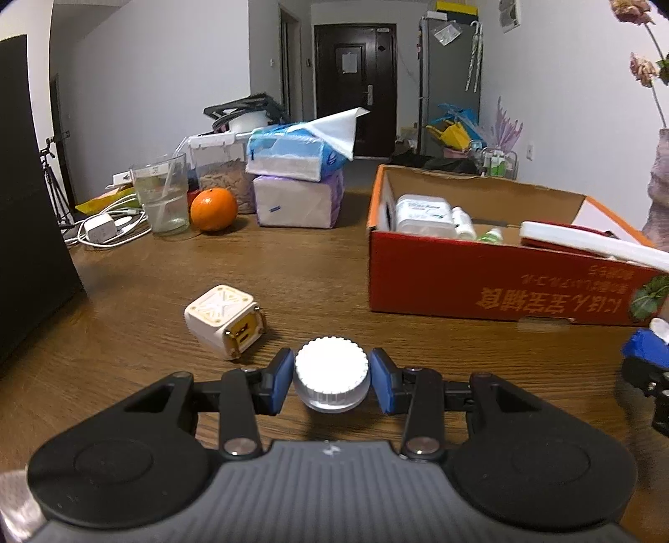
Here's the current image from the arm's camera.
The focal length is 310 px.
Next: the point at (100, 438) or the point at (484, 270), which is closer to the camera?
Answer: the point at (100, 438)
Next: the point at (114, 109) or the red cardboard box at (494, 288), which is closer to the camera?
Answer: the red cardboard box at (494, 288)
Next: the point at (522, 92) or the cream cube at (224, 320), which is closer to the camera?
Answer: the cream cube at (224, 320)
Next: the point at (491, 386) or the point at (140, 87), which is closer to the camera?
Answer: the point at (491, 386)
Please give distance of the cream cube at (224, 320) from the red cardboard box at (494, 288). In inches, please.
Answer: 7.7 inches
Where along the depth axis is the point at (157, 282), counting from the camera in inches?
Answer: 11.6 inches
